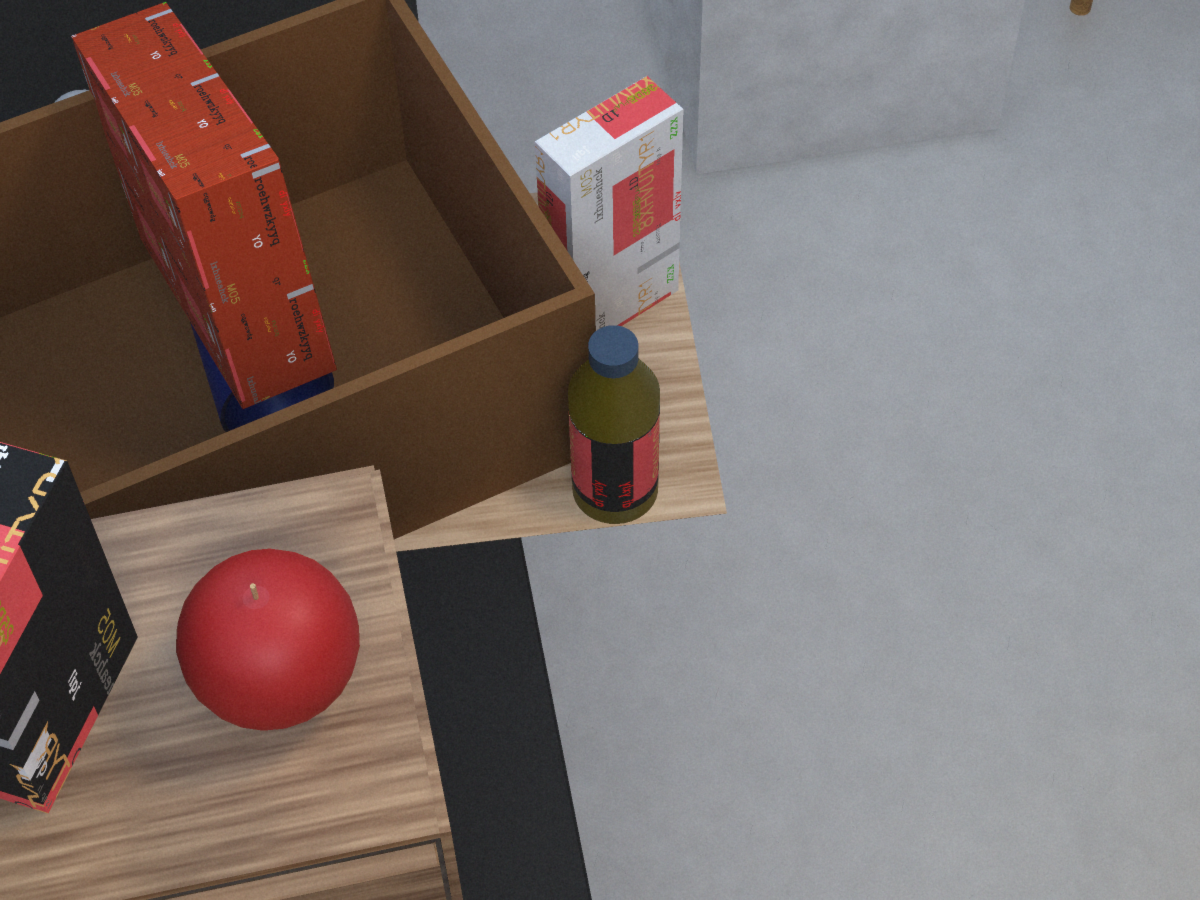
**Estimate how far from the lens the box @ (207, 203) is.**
4.0 ft

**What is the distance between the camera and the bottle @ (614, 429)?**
4.3 ft

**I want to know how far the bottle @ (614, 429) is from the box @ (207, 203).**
0.9 ft

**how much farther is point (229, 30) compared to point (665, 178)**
1.7 ft

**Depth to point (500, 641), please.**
4.4 ft

